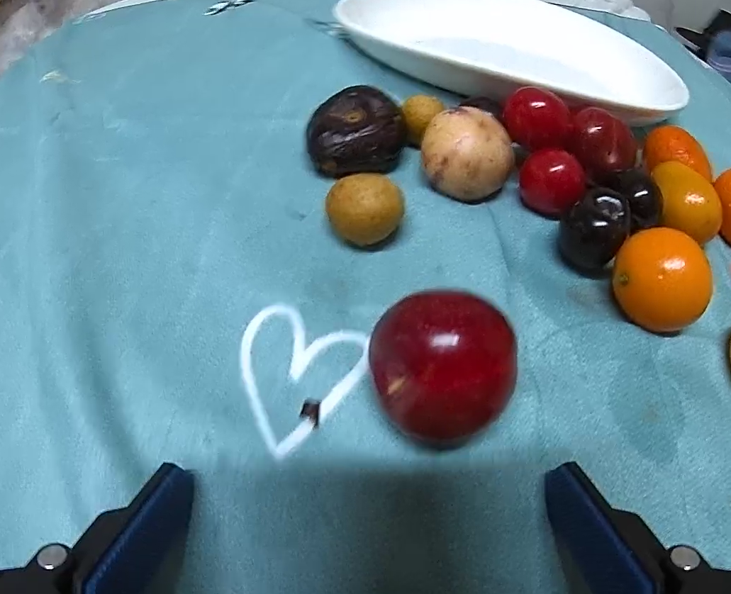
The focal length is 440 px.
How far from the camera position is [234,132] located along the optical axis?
0.20 m

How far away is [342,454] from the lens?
0.11 metres

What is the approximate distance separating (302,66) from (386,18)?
3.84 inches

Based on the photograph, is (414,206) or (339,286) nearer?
(339,286)

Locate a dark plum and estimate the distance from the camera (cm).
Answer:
[595,230], 13.8 cm

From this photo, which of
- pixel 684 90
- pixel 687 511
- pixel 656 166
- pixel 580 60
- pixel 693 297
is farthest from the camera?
pixel 580 60

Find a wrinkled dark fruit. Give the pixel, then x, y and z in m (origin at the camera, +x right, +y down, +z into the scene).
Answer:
[355,130], at (-0.004, -0.069, 0.171)

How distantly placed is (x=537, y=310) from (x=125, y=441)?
135 millimetres

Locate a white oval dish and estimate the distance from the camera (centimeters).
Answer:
[510, 58], 26.9 centimeters

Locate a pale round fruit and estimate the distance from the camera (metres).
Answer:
(467, 154), 0.160 metres

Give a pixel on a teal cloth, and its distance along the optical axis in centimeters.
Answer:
(84, 232), 15.6 centimeters

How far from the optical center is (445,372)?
9.3 cm

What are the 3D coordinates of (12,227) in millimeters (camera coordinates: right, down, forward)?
(-176, -40, 163)

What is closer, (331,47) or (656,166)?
(656,166)

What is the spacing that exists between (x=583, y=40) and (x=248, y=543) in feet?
1.40

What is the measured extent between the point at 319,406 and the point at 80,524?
0.08 meters

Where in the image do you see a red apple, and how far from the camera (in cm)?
[442,368], 9.3 cm

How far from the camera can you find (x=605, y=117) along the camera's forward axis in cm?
16.7

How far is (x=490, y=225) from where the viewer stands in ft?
0.53

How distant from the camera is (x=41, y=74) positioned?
0.876 ft

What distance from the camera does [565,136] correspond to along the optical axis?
167 millimetres

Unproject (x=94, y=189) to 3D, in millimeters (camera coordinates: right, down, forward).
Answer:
(-128, -54, 175)

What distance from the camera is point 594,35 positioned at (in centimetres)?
30.1
